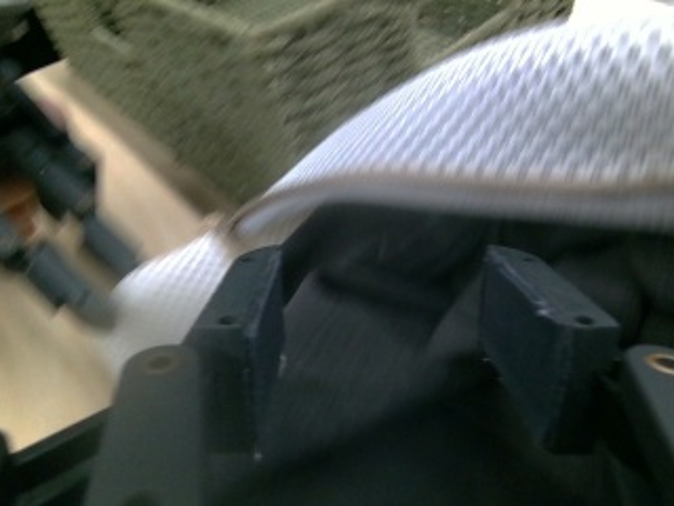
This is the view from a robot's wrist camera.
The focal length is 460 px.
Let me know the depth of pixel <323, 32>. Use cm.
roughly 18.7 centimetres
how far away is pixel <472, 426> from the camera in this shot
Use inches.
roughly 6.4 inches
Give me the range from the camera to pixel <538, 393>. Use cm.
roughly 7.5 centimetres
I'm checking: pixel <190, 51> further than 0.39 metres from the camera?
no
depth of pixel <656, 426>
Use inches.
roughly 2.1 inches
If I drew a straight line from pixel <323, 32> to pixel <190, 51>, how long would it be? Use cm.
roughly 6.8 centimetres
